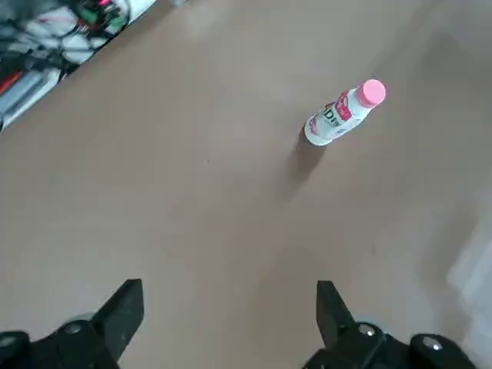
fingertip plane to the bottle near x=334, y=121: 15.3 inches
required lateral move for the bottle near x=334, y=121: right
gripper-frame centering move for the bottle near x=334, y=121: right: 6.1 inches and up: 4.8 inches
